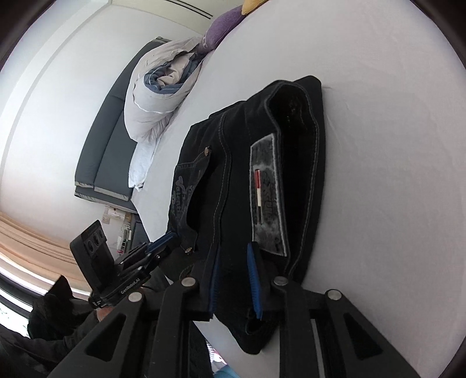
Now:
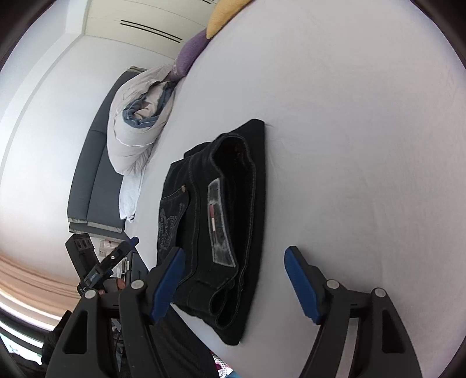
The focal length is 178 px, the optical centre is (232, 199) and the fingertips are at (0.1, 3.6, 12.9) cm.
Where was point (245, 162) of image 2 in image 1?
[304, 120]
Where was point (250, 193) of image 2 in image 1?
[311, 159]
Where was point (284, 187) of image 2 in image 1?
[351, 157]
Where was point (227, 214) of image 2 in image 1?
[279, 185]
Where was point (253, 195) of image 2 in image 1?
[316, 162]
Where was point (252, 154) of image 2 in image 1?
[314, 111]
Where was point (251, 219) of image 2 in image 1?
[311, 193]
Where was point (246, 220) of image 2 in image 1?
[302, 196]
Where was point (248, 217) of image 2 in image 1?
[306, 190]
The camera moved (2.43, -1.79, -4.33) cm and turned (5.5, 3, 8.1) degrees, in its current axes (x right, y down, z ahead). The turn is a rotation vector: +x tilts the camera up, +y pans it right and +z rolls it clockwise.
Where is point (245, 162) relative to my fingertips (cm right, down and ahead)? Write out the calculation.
In image 1: (304, 120)
Lens distortion: too large to triangulate
Depth ~ 17.1 cm
Right of the camera ~ 1.2 cm
Down from the camera ~ -3.7 cm
From the fingertips = (right, down, depth) - fingertips = (1.2, -3.7, 17.1) - (0.1, 3.6, 12.9) = (1.1, -7.3, 4.2) cm
Would the fingertips close on that exact spot? no
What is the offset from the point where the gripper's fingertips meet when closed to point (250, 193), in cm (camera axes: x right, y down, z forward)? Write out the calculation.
In image 1: (311, 159)
Lens distortion: too large to triangulate
Depth ~ 16.1 cm
Right of the camera = (x - centre x) * depth / focal length = (250 - 232) * 16.1 / 178 = 1.6 cm
Down from the camera = (y - centre y) * depth / focal length = (193 - 199) * 16.1 / 178 = -0.5 cm
From the fingertips = (right, down, depth) - fingertips = (1.6, -0.5, 16.1) - (0.1, 3.6, 12.9) = (1.5, -4.1, 3.2) cm
Would the fingertips close on that exact spot? no
